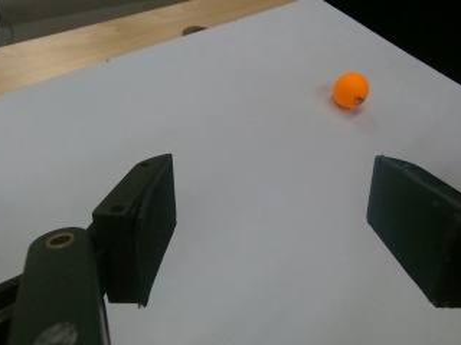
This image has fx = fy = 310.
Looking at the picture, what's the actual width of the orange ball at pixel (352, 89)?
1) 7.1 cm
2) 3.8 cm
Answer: 2
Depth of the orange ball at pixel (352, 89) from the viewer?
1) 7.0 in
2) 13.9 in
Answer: 2
